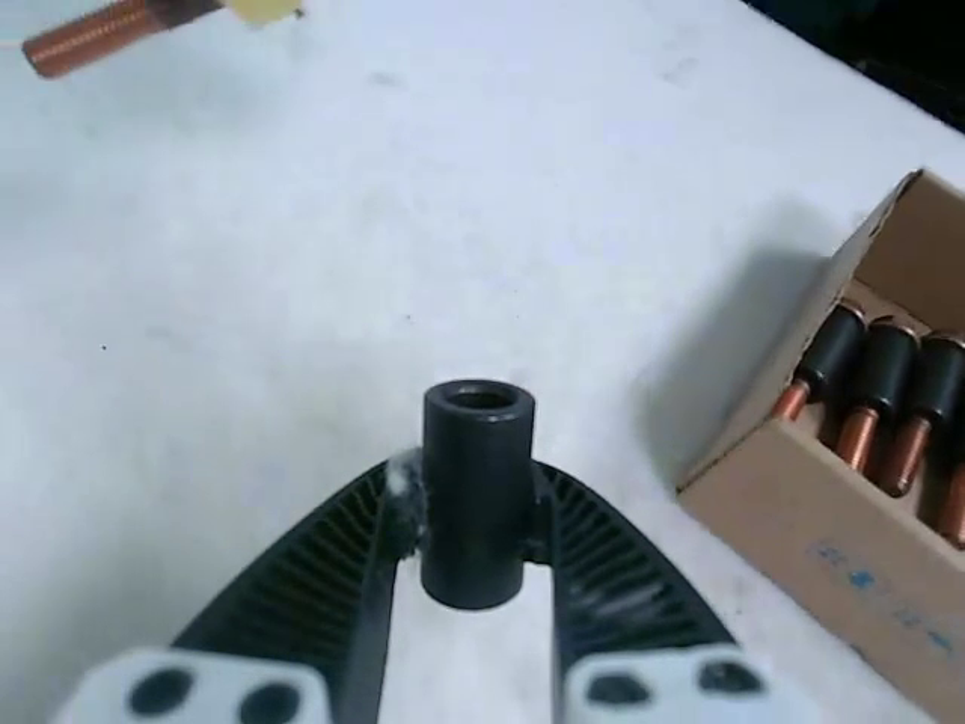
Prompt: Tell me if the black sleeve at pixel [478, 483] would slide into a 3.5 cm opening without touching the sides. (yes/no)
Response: Yes

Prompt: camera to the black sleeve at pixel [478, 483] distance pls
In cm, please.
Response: That's 11.6 cm.

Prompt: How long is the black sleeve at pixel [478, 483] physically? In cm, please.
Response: I'd put the black sleeve at pixel [478, 483] at 4.1 cm.

